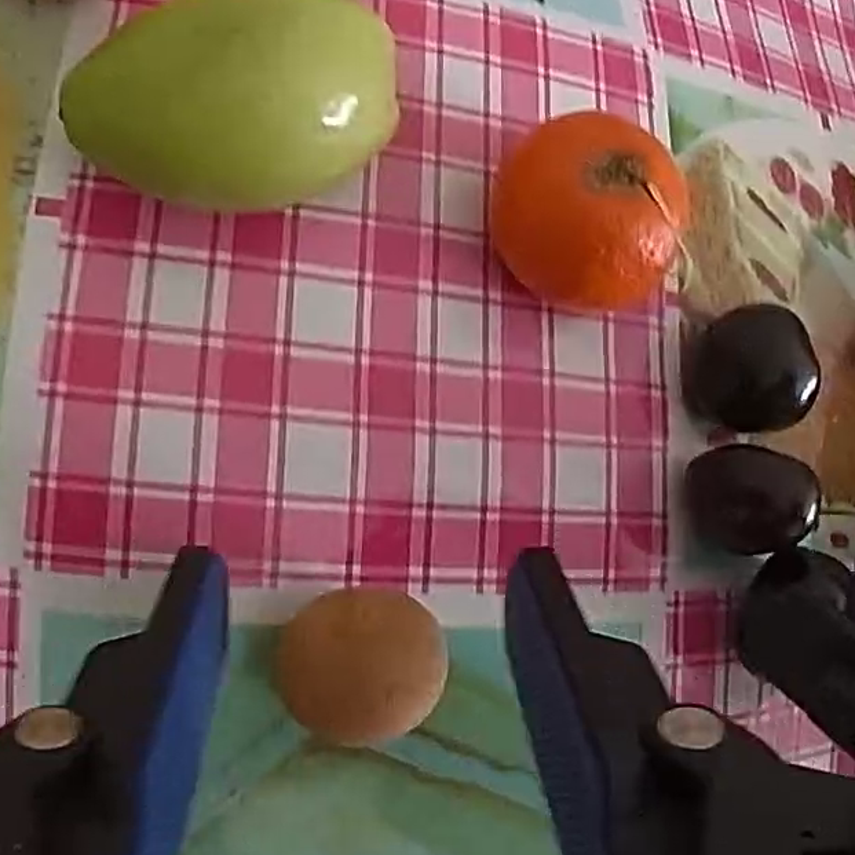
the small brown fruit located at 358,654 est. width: 27mm
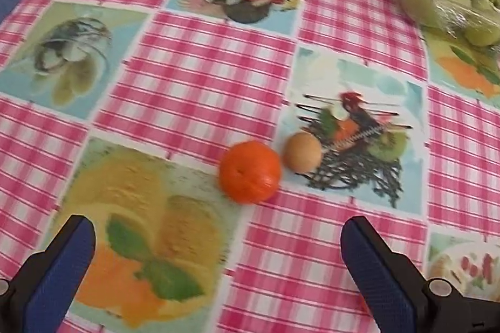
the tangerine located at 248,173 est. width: 36mm
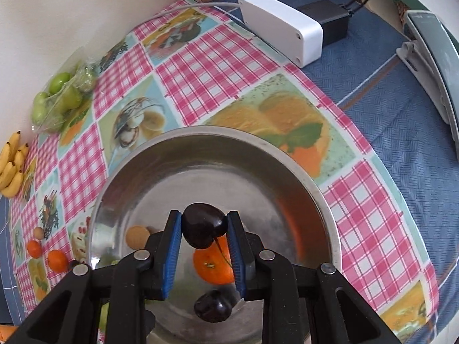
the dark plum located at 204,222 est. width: 26mm
